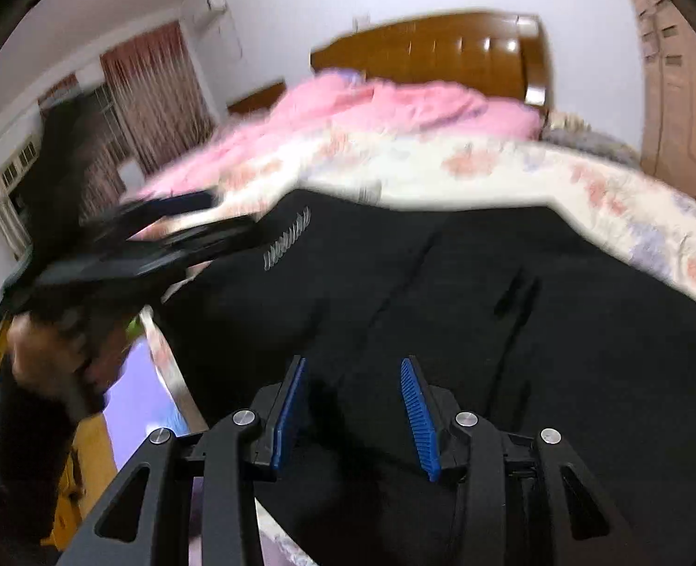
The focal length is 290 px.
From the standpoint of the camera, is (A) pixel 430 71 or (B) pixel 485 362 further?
(A) pixel 430 71

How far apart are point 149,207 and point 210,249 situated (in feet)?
0.35

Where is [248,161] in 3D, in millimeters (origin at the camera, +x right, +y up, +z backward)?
(-243, 298, -629)

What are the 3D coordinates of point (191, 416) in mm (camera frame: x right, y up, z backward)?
(-125, -103, -185)

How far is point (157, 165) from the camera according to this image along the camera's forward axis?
10.380ft

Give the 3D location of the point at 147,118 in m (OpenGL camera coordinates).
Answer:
(-2.783, 2.315, -2.760)

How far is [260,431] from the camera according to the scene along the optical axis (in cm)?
7.1

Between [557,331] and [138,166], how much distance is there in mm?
4467

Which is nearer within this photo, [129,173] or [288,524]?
[288,524]

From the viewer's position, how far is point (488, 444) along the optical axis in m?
0.06

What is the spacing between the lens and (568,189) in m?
0.25

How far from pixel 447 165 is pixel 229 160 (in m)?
0.92

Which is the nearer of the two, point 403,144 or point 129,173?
point 403,144

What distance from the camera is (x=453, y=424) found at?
0.232 feet

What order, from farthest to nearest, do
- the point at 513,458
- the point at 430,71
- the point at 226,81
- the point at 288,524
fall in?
1. the point at 226,81
2. the point at 430,71
3. the point at 288,524
4. the point at 513,458

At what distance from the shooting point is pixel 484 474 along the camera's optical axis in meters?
0.05

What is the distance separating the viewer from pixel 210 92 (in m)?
3.23

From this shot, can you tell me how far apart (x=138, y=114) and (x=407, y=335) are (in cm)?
449.9

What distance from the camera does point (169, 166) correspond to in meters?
3.30

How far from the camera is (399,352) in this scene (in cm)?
15.4

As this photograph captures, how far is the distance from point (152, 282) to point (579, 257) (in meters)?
0.25

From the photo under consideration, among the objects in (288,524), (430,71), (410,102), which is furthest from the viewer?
(430,71)

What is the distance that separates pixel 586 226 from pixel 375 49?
6.379 ft
